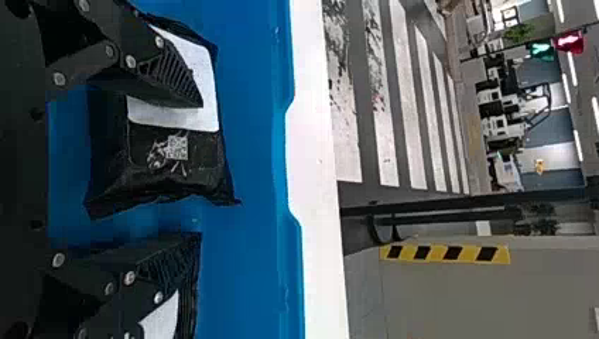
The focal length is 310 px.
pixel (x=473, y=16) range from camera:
265.0 inches
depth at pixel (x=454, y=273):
75.0 inches
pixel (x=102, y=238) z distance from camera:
7.0 inches
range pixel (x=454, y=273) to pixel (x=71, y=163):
84.4 inches
